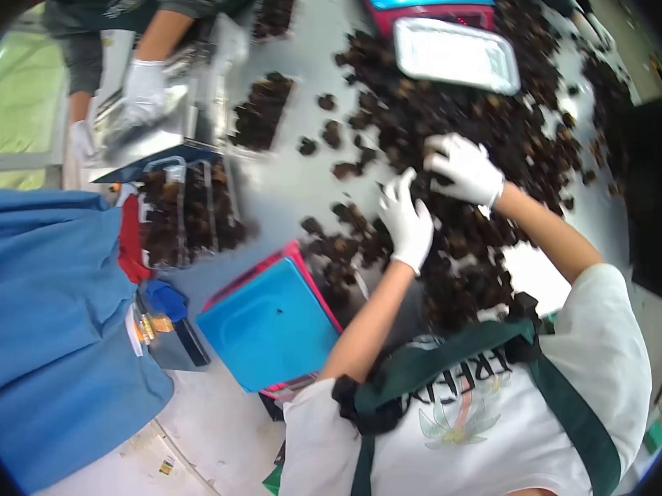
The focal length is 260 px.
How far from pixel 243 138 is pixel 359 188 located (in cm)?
27.9

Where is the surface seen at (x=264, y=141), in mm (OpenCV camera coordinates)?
(-145, -231, 505)

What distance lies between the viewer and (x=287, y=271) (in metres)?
0.442

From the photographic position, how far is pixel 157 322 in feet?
2.173

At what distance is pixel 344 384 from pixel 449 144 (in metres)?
0.367

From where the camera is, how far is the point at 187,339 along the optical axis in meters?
0.663

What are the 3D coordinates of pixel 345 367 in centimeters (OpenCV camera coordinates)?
(2.2, 17.5, 34.2)

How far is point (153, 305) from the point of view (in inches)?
26.63

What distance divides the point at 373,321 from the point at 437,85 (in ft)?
1.422

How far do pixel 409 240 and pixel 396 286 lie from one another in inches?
3.05

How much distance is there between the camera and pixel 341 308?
0.530 m

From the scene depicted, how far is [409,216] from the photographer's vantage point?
15.15 inches

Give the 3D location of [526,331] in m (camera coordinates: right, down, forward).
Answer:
(0.206, 0.087, 0.198)

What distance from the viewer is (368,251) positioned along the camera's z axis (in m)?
0.517

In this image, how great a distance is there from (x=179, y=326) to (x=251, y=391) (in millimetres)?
329

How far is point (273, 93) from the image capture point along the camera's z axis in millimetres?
479

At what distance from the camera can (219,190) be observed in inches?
20.52
